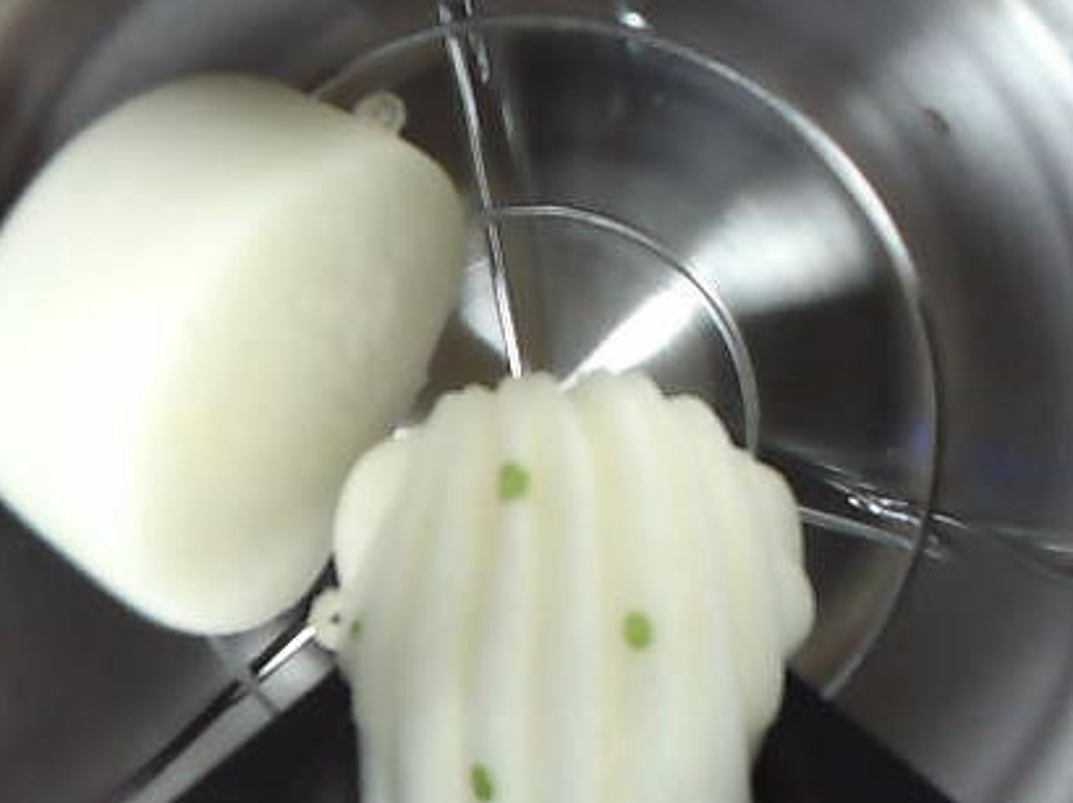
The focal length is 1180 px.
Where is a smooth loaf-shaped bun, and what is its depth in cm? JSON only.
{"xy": [202, 338], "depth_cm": 11.0}
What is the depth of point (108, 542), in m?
0.111
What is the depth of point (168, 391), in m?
0.109
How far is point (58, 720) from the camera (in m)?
0.135
